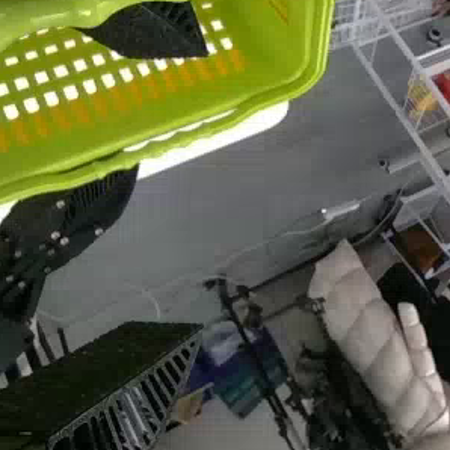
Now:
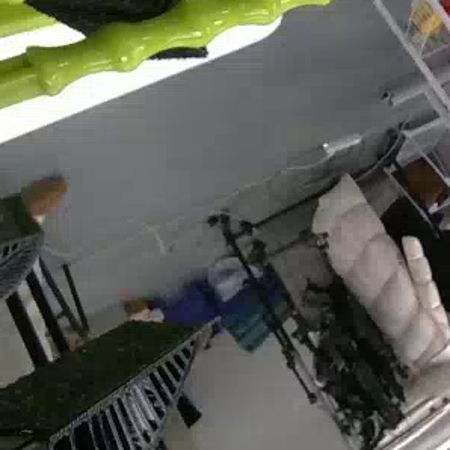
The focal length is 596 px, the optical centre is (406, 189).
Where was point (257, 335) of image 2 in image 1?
[249, 401]
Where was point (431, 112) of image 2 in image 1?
[427, 179]
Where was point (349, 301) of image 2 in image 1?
[344, 368]
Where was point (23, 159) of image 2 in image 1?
hidden
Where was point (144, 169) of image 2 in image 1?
[144, 234]
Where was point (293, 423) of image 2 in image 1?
out of view
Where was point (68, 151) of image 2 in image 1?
hidden
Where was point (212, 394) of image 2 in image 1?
out of view
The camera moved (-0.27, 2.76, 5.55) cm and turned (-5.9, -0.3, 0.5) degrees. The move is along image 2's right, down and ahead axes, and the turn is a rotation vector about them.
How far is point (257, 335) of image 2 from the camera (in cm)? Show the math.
In image 1: (249, 401)
Lens distortion: small
Without the rotation = (249, 401) rotated by (5.9, 0.3, -0.5) degrees = (259, 335)
Parallax in x = 259 − 257 = 2 px, too small to triangulate
Depth ≈ 419.0 cm
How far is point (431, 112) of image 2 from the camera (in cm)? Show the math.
In image 1: (427, 179)
Lens distortion: small
Without the rotation = (427, 179) rotated by (5.9, 0.3, -0.5) degrees = (430, 117)
Parallax in y = 117 − 112 = 5 px, too small to triangulate
Depth ≈ 381.8 cm
